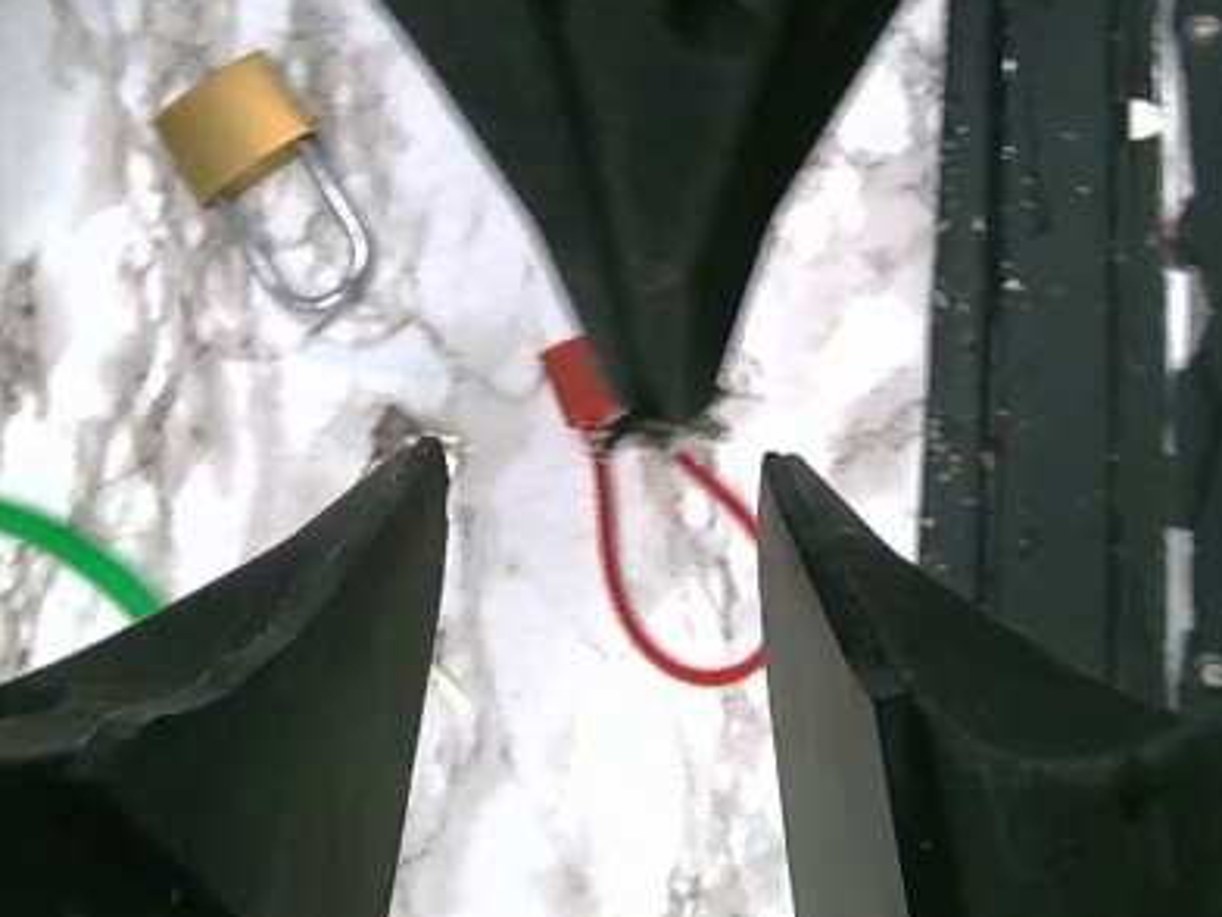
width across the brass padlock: 5.0 cm
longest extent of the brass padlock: 11.3 cm
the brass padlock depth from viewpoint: 50.1 cm
